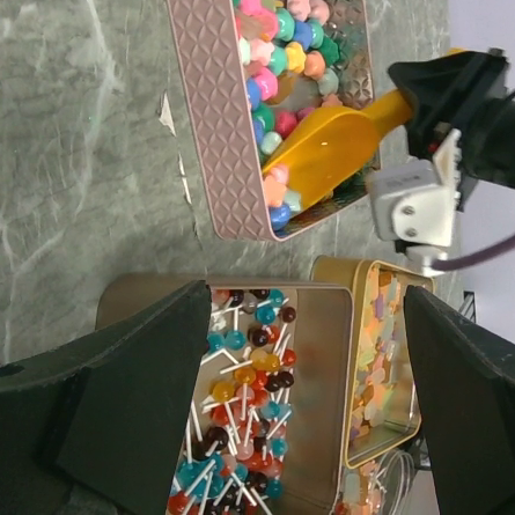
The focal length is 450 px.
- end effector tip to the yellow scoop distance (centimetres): 22
